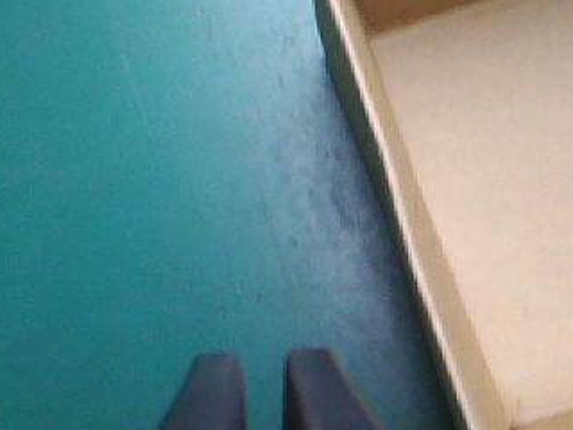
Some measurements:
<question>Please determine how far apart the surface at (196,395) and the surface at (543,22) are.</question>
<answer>It's about 309 mm.</answer>
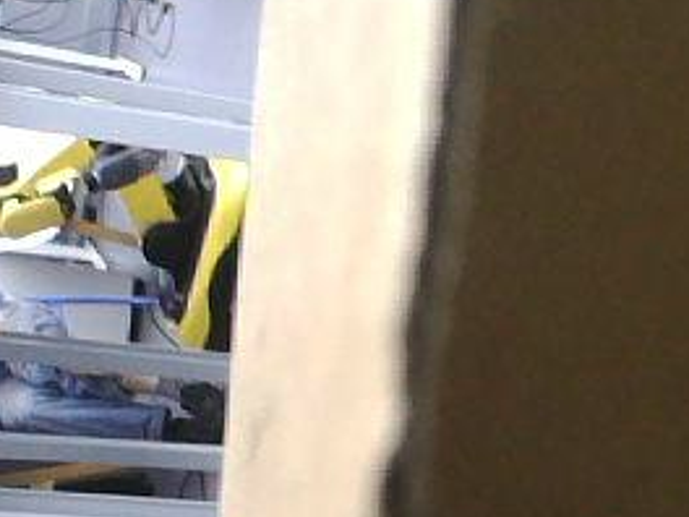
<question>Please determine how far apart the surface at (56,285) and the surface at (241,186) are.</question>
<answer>It's about 720 mm.</answer>
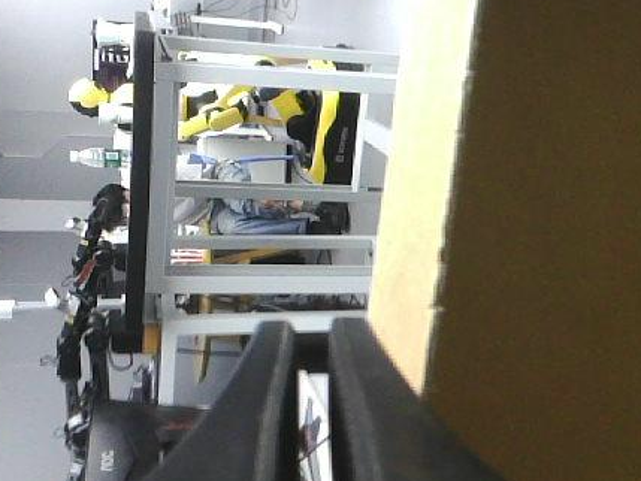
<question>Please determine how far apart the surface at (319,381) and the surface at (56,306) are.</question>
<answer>It's about 738 mm.</answer>
